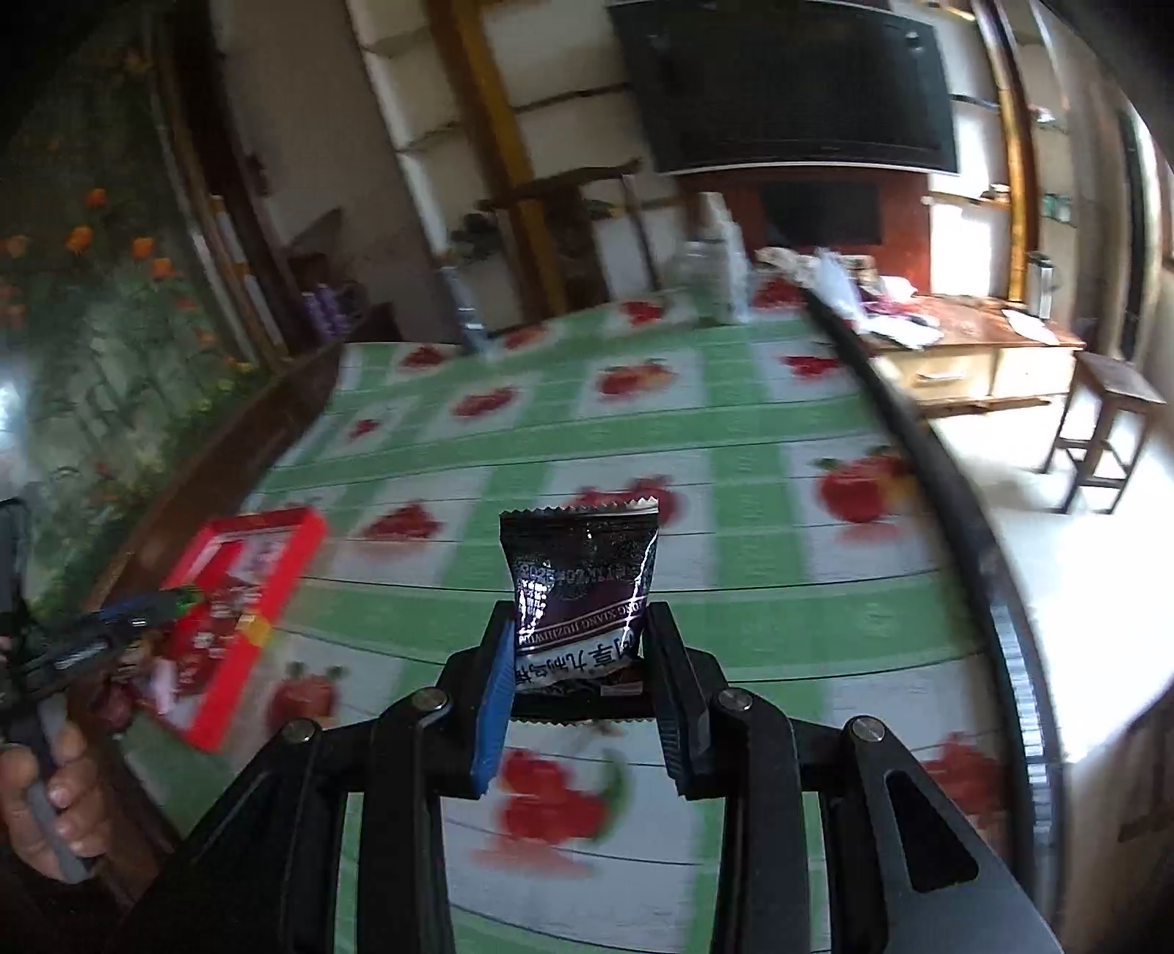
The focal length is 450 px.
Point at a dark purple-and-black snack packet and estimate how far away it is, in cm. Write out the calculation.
Location: (580, 564)
Endpoints: (577, 507), (594, 687)
Apparent span = √((594 − 577)² + (687 − 507)²) = 181 px
Physical span ≈ 4.8 cm
Depth = focal length × physical span ÷ apparent span = 450 × 4.8 ÷ 181 = 11.9 cm
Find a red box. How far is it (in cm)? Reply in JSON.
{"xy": [230, 627], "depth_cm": 29.6}
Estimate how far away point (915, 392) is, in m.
1.265
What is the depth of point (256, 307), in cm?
119.5
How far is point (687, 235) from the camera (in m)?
1.404
